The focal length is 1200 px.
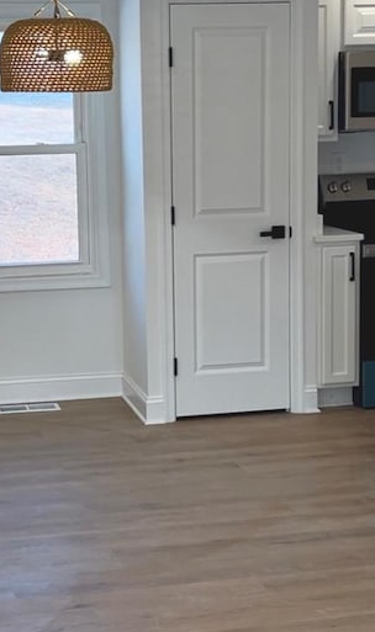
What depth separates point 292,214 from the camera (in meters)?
6.09

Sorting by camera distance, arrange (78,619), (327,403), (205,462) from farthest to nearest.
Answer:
1. (327,403)
2. (205,462)
3. (78,619)

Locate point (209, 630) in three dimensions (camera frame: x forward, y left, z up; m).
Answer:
(3.64, -0.06, -0.95)

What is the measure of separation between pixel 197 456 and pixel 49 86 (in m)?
1.83

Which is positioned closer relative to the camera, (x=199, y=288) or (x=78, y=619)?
(x=78, y=619)

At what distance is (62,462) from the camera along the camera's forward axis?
5377 mm

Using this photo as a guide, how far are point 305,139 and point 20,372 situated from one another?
76.7 inches

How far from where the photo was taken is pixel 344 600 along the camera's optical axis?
3.85 metres

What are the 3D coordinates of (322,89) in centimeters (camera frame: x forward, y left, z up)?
(627, -70, 117)

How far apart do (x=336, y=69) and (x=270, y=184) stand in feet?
2.48

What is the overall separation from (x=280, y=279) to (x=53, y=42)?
2015 mm

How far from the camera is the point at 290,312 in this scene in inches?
242

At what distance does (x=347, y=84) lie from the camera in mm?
6243

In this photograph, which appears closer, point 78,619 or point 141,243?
point 78,619

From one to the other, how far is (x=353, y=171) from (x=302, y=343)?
1.16 m

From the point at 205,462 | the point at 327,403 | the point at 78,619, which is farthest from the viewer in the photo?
the point at 327,403

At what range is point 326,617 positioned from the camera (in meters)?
3.73

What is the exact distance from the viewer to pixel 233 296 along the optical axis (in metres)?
6.07

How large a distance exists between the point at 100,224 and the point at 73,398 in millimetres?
957

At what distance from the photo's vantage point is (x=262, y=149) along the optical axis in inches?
236

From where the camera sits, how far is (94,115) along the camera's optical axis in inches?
249

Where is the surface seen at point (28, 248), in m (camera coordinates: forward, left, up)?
(6.40, 0.85, 0.36)
